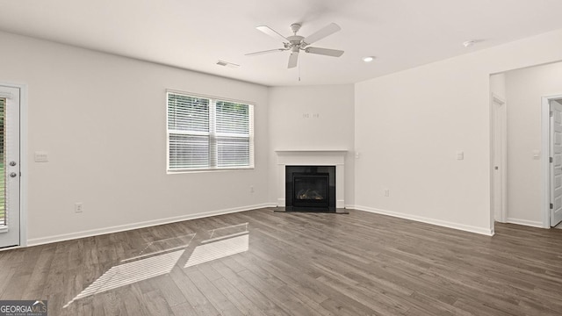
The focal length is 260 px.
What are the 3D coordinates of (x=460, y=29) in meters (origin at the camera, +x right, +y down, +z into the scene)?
(2.14, -1.54, 3.10)

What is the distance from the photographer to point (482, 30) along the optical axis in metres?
3.12

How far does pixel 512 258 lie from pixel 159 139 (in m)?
5.05

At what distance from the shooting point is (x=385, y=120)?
5047mm

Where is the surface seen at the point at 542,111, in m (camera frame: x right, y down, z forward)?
(4.15, -0.73, 4.12)

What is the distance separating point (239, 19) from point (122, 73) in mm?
2256

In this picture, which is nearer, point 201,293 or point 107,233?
point 201,293

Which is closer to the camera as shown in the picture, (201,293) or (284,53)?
(201,293)

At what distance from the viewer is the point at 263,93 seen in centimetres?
573

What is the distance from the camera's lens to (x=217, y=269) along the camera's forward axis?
2.63 m

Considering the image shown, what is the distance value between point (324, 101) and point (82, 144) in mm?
4379

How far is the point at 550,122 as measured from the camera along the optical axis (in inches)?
161

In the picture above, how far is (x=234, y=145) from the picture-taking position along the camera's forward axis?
5.37m

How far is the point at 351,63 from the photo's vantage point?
430cm

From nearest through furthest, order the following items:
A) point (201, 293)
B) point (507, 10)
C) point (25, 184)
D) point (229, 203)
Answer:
point (201, 293) < point (507, 10) < point (25, 184) < point (229, 203)

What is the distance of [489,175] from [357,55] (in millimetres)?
2573

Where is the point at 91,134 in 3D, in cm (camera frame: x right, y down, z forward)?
(-272, -33, 372)

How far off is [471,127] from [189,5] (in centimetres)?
415

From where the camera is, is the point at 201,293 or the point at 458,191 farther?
the point at 458,191

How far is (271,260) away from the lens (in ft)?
9.36

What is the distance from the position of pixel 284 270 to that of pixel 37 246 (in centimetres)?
320

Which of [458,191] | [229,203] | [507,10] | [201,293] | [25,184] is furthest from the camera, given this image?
[229,203]

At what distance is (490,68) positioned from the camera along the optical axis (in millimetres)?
3680
